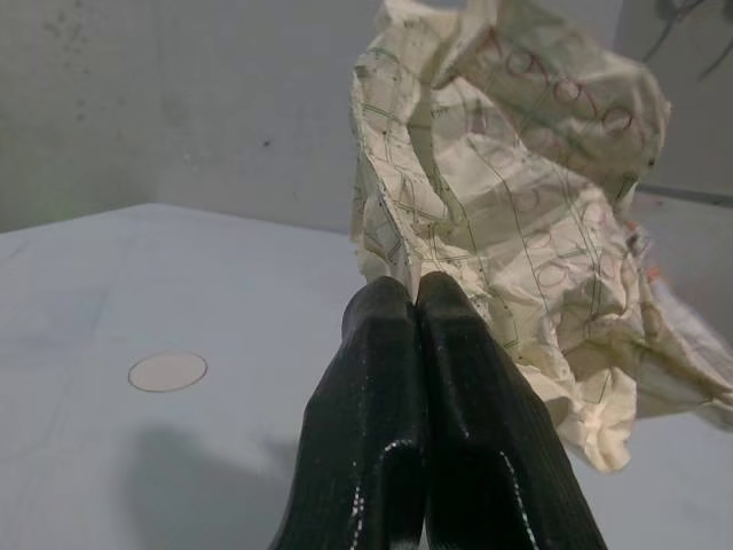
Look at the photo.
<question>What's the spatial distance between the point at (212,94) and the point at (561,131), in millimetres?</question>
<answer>It comes to 774 mm.</answer>
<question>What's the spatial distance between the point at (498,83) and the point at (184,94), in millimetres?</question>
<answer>It comes to 794 mm.</answer>
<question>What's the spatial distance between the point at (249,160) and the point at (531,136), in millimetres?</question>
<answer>It comes to 722 mm.</answer>
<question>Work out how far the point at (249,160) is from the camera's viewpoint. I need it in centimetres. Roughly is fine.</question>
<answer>That's 81 cm.</answer>
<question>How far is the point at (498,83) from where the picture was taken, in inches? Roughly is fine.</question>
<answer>Looks like 6 in.</answer>
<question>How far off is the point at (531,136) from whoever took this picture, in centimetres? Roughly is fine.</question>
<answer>It's roughly 15 cm from the lens.</answer>
